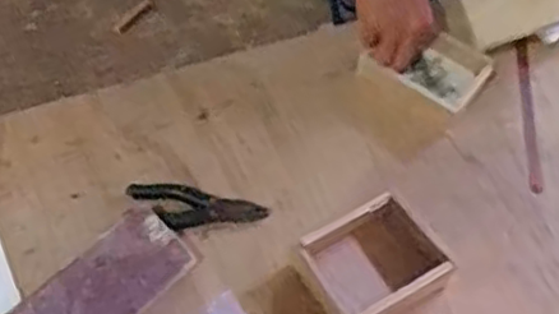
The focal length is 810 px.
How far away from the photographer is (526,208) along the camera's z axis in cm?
88.4

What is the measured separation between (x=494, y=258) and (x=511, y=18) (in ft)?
0.893

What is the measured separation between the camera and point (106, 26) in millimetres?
2043

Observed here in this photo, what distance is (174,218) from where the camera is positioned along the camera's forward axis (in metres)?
0.840

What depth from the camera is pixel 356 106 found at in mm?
932

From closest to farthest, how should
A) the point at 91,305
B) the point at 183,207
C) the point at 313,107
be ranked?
the point at 91,305
the point at 183,207
the point at 313,107

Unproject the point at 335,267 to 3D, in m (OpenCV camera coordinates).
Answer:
(0.055, 0.110, 0.810)

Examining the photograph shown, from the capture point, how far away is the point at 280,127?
0.929 meters

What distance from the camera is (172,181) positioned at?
89.1 centimetres

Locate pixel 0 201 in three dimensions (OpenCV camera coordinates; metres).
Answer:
(-0.299, 0.047, 0.850)

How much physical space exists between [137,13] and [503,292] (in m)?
1.428

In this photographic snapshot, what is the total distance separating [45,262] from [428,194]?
417 millimetres

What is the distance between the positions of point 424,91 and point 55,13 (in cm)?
139.0

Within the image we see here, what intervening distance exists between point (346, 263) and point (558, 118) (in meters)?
0.323

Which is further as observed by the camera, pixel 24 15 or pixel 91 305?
pixel 24 15

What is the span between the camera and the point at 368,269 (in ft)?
2.645

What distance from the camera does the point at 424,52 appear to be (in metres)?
0.934

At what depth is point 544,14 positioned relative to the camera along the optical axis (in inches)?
36.54

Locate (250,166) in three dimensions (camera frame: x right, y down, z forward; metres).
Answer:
(-0.032, 0.011, 0.907)

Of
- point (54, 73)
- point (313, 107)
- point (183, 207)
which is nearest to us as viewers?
point (183, 207)

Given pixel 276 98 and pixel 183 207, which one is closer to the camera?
pixel 183 207

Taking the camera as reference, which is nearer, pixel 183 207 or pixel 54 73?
pixel 183 207

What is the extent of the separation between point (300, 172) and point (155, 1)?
50.05 inches
